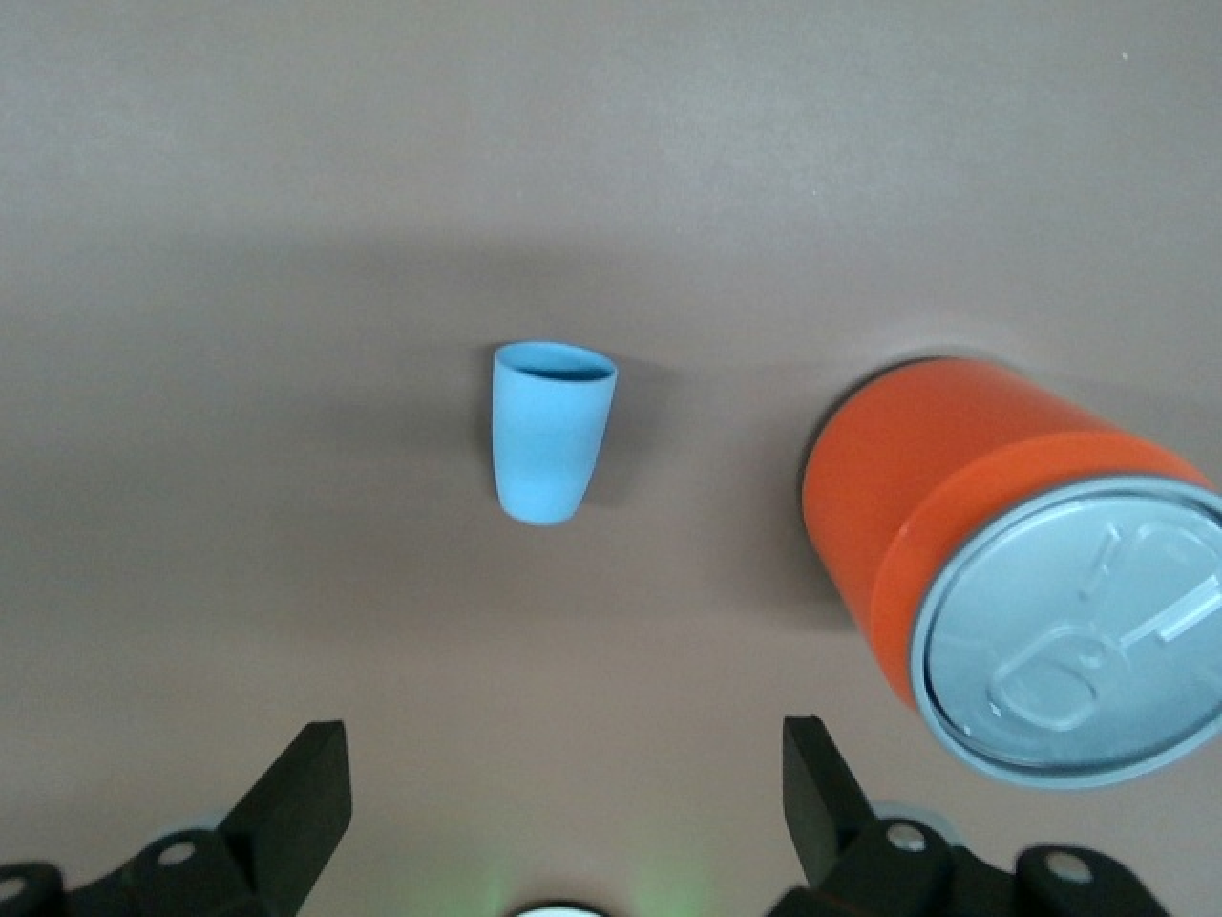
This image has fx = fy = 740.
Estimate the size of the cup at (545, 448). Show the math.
True size: about 12.2 cm
Opposite edges: (536, 524), (559, 343)
Size in pixels = sqrt((559 - 536)^2 + (524 - 343)^2) = 182 px
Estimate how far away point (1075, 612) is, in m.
0.323
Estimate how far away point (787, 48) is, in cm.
42.9
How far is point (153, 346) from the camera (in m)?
0.505
